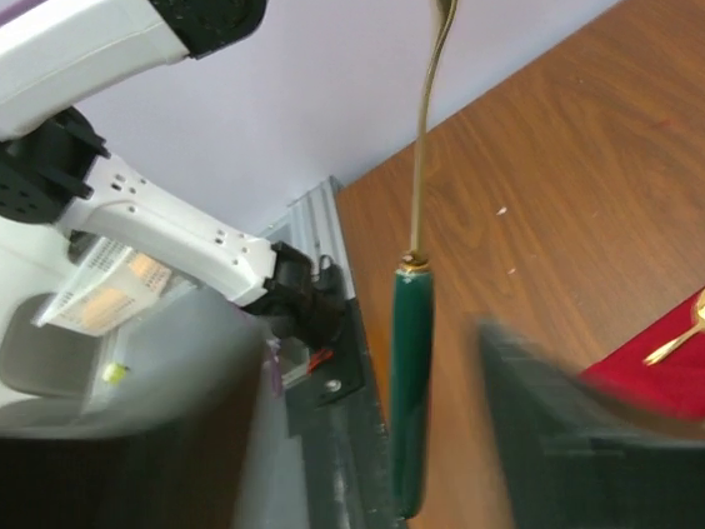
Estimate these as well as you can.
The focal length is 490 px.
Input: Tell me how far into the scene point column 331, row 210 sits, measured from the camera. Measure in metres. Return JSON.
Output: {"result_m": 0.79}
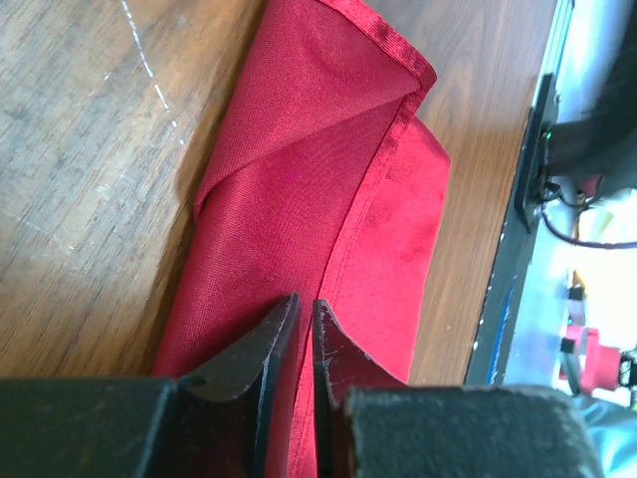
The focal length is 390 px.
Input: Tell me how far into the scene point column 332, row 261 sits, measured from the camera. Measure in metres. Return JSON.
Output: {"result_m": 0.17}
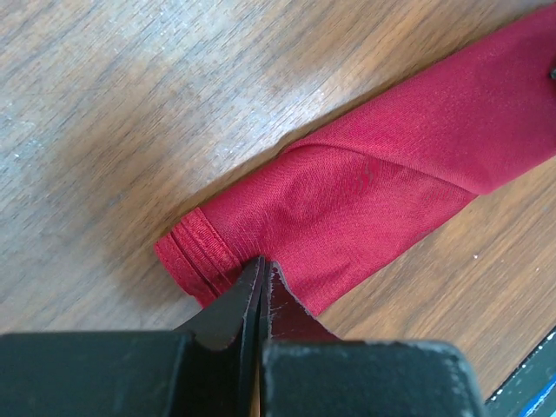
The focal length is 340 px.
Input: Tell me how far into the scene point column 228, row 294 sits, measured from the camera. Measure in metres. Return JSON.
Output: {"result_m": 0.10}
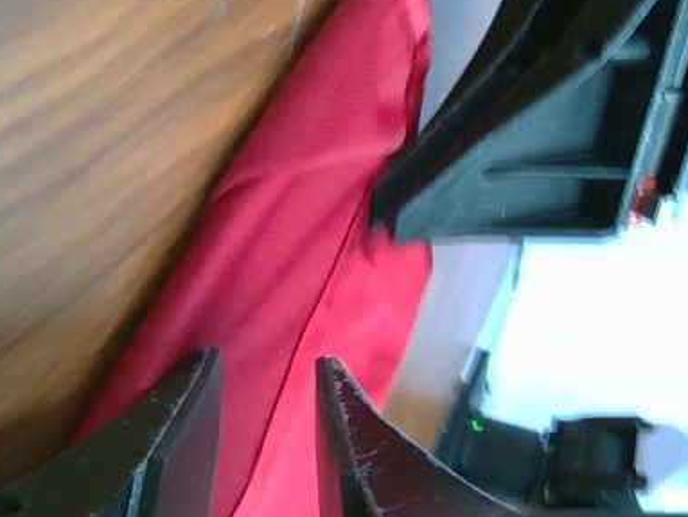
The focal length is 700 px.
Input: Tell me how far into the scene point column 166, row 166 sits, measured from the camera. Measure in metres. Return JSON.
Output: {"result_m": 0.13}
